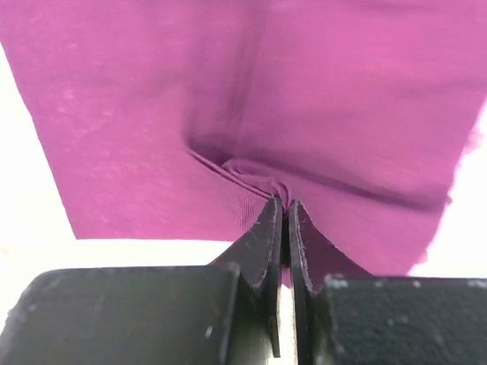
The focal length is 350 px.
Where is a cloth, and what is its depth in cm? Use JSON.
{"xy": [197, 83], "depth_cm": 20.5}
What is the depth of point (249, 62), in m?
0.206
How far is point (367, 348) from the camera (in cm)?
2.9
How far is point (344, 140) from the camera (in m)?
0.222
